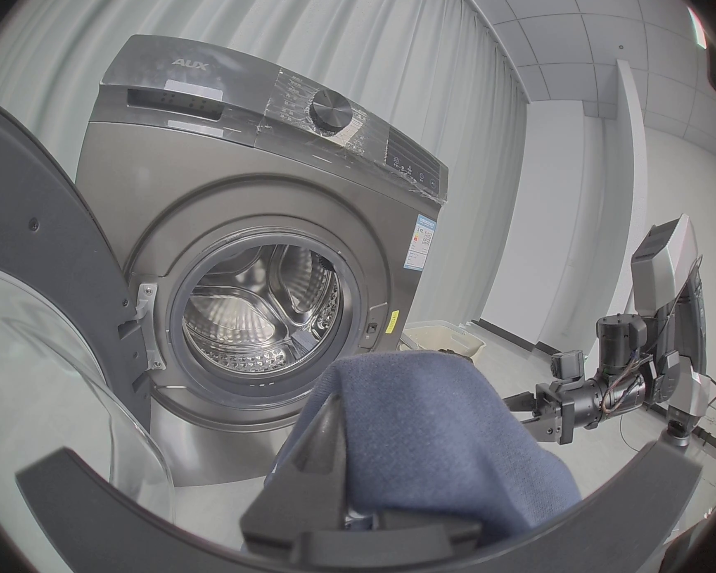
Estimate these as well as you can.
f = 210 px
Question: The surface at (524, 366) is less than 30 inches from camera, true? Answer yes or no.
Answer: no

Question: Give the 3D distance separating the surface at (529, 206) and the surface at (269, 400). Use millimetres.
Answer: 2777 millimetres

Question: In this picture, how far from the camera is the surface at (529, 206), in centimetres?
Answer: 187.0 centimetres

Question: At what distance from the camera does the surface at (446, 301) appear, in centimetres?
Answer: 169.8 centimetres

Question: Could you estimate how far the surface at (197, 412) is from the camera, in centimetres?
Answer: 28.2 centimetres

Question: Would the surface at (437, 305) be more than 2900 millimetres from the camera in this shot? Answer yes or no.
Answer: no

